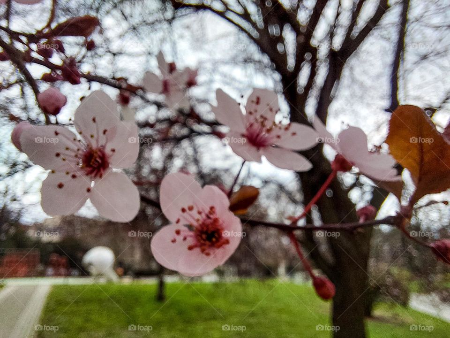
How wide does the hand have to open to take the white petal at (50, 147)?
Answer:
0.8 centimeters
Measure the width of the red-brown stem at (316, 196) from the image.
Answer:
0.1 centimeters
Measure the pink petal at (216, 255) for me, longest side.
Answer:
1.3 centimeters
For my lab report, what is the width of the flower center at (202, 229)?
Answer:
1.0 centimeters
